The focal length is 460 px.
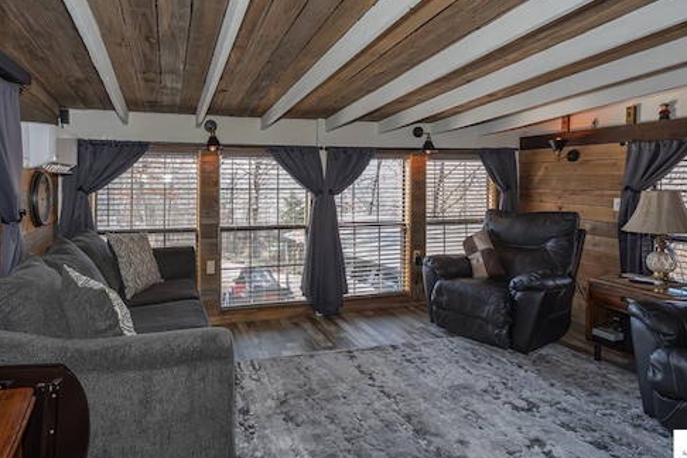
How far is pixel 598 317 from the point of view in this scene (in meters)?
3.99

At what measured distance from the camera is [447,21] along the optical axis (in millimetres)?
2275

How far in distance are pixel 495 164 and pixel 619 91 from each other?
6.75ft

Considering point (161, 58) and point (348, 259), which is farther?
point (348, 259)

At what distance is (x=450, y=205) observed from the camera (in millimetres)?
5832

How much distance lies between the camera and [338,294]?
512cm

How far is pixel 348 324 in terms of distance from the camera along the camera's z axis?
4.87 metres

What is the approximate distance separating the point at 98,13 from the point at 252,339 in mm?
3105

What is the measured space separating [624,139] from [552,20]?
305 cm

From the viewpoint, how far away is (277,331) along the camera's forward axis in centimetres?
459

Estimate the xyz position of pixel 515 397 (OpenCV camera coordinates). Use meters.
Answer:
(1.14, 1.12, 3.17)

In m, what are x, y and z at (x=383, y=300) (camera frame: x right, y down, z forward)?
(0.47, 0.84, 5.51)

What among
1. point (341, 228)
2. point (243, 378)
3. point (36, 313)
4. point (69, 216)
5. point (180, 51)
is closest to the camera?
point (36, 313)

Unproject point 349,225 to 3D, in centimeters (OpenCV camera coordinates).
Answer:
(7, -4, 540)

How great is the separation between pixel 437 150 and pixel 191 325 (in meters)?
3.60

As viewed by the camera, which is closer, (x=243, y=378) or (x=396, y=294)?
(x=243, y=378)

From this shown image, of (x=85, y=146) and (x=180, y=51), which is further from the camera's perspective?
(x=85, y=146)

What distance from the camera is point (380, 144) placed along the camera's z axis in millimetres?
5318

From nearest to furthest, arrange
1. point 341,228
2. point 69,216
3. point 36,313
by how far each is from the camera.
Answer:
point 36,313 < point 69,216 < point 341,228

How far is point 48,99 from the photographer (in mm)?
3602

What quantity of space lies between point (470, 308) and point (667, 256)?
1.54 metres

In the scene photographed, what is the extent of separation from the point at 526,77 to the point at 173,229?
139 inches

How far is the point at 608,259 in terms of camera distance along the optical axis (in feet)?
15.5
